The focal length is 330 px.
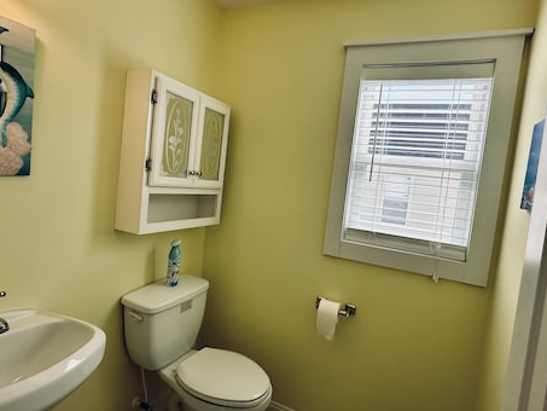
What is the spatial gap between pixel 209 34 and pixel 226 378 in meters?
1.82

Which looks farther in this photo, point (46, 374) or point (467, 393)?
point (467, 393)

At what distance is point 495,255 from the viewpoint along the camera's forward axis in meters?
1.43

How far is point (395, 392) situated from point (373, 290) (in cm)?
50

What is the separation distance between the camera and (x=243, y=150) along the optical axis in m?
1.96

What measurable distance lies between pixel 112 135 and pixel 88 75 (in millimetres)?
253

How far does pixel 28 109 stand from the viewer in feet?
3.79

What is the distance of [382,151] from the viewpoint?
1.65 metres

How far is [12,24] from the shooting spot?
3.55 ft

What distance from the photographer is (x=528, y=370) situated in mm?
583

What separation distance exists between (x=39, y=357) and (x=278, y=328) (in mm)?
1119

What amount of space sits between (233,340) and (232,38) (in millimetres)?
1812

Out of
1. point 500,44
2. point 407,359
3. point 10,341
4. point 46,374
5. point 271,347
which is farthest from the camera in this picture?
point 271,347

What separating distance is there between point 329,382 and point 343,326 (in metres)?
0.33

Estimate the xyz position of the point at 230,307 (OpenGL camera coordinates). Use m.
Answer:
(-0.26, -0.62, -2.04)

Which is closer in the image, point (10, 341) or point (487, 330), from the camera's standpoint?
point (10, 341)

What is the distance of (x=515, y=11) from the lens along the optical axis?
1356 millimetres

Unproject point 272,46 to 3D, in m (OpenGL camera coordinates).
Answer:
(0.00, 0.89, -1.85)

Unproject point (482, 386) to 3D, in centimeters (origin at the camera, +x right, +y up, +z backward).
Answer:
(89, -76, -140)

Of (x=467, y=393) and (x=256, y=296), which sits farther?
(x=256, y=296)

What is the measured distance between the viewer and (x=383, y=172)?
1.65 meters

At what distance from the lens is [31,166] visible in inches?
47.7

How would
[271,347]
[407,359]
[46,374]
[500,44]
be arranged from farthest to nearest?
[271,347], [407,359], [500,44], [46,374]
